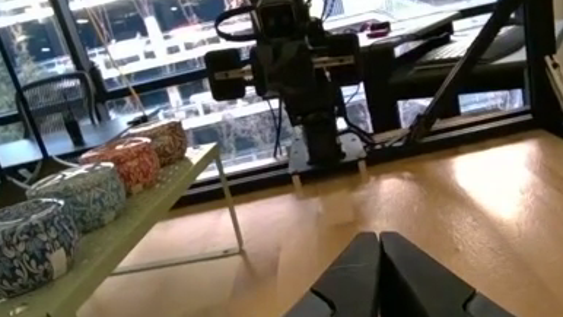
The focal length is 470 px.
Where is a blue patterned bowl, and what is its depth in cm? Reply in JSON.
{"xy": [10, 250], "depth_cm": 24.6}
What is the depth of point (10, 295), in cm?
25.5
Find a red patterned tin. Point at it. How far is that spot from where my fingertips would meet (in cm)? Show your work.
Where the fingertips would meet: at (374, 252), depth ≈ 11.0 cm
Red patterned tin: at (127, 152), depth ≈ 39.1 cm
Ahead = object depth - fingertip depth = 39.1 - 11.0 = 28.1 cm
Right of the fingertips ≈ -17.9 cm
Down from the fingertips ≈ -3.3 cm
Straight-line distance = √(ahead² + right² + down²) = √(28.1² + (-17.9)² + (-3.3)²) = 33.5 cm
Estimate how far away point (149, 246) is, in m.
0.639
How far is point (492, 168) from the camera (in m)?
0.642
